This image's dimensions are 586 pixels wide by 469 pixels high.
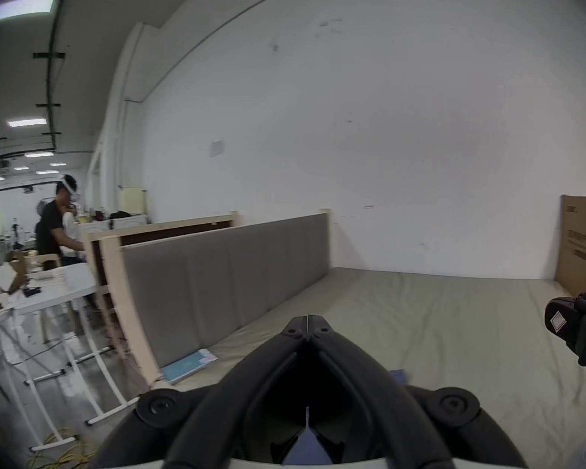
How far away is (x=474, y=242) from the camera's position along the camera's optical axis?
93.4cm

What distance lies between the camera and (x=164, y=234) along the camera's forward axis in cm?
130.4

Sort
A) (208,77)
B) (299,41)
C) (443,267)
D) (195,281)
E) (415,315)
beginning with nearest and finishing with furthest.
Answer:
1. (195,281)
2. (415,315)
3. (443,267)
4. (299,41)
5. (208,77)

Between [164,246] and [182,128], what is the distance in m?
2.477

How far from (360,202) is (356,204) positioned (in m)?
0.027

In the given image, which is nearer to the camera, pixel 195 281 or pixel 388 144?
pixel 195 281

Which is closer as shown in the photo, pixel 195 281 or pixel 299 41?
pixel 195 281

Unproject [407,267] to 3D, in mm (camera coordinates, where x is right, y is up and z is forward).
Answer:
(697, -204, 1174)

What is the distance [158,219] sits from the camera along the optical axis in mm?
2843

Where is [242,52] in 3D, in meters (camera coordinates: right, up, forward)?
(-0.552, 1.848, 1.626)

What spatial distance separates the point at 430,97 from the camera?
0.929 m

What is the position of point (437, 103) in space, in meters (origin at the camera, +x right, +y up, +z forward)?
(0.848, 0.783, 0.916)

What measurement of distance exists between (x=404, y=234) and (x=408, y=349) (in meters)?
0.808

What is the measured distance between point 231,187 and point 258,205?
1.188ft

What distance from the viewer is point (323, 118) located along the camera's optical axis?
4.329 ft

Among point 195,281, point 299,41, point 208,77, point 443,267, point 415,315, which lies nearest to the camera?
point 195,281

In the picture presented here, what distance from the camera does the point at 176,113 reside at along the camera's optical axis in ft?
7.597

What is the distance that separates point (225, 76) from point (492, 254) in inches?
107.49

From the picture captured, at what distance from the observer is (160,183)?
8.817 ft

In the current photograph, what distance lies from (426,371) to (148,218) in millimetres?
3913

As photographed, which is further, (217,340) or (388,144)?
(388,144)

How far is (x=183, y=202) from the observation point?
7.806 ft

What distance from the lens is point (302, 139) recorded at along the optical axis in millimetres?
1429
